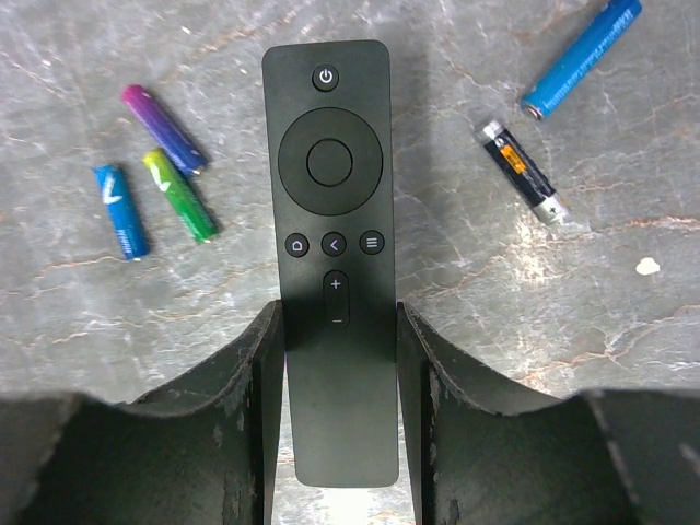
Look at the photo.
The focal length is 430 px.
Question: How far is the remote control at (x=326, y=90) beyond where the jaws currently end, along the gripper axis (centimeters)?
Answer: 3.8 cm forward.

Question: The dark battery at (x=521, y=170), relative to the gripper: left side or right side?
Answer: Right!

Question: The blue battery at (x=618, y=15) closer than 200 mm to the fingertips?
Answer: yes

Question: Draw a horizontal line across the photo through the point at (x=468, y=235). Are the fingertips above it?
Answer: No.

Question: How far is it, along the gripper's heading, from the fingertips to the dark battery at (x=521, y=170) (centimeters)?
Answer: Around 3.7 cm to go.

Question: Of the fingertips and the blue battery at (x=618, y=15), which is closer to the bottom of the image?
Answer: The fingertips are nearer the bottom of the image than the blue battery at (x=618, y=15).

